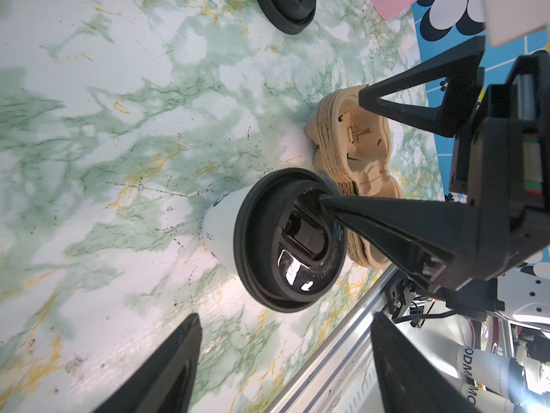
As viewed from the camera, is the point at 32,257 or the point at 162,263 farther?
the point at 162,263

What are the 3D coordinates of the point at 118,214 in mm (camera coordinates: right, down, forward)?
(-126, 5, 190)

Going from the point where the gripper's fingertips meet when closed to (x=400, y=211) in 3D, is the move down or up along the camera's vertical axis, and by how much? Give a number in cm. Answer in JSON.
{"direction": "up", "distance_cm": 4.3}

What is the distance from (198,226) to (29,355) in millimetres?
133

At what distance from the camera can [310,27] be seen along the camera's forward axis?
1.053 feet

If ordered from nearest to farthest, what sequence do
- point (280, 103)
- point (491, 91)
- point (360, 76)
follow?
1. point (491, 91)
2. point (280, 103)
3. point (360, 76)

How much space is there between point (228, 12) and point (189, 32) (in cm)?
5.7

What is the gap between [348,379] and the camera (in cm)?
35.8

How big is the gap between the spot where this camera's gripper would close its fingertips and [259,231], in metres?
0.054

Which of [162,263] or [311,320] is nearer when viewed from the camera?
[162,263]

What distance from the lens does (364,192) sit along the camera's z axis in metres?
0.283

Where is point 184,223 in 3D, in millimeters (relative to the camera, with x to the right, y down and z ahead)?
(-85, 14, 221)

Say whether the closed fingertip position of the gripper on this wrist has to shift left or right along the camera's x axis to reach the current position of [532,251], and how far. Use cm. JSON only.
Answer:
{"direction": "right", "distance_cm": 10.5}

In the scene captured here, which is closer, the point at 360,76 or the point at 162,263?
the point at 162,263

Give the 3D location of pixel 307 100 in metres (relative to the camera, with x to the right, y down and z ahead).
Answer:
(0.046, -0.140, 0.317)

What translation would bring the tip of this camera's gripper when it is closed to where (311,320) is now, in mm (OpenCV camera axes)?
(48, 98, 220)

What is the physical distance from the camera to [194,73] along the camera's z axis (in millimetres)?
225

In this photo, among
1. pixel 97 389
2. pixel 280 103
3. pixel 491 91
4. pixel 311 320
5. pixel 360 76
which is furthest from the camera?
pixel 360 76

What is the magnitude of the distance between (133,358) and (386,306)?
0.398m

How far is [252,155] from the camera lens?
0.264 m

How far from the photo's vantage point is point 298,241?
0.477ft

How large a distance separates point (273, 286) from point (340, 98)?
20.3cm

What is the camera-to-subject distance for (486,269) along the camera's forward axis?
0.095 m

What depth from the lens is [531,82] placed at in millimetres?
116

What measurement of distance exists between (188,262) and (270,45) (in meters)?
0.255

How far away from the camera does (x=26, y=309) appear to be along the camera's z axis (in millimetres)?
162

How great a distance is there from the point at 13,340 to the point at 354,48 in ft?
1.677
